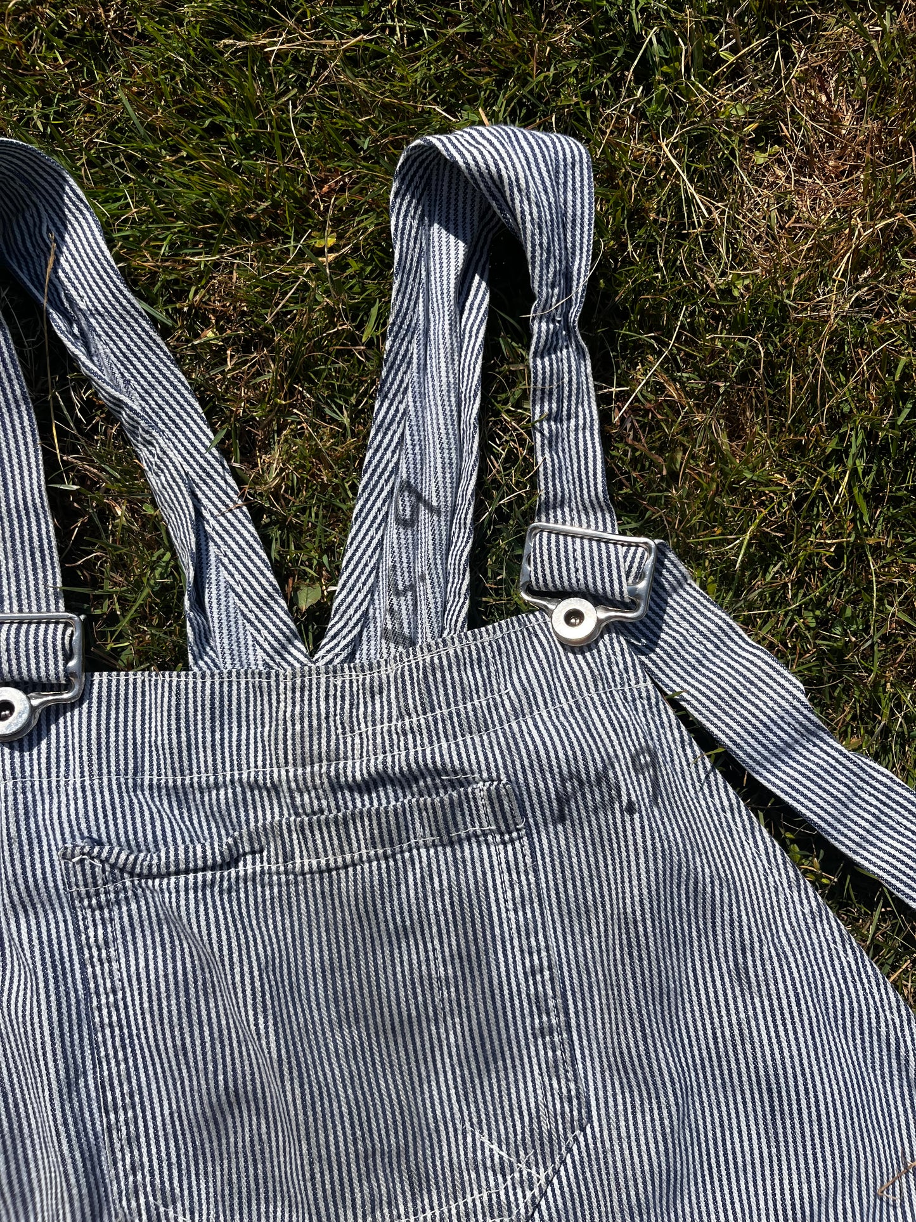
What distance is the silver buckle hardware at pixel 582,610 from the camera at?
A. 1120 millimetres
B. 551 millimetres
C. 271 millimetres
B. 551 millimetres
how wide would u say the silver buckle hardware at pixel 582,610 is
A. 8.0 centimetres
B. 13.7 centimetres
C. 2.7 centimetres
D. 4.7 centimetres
D. 4.7 centimetres
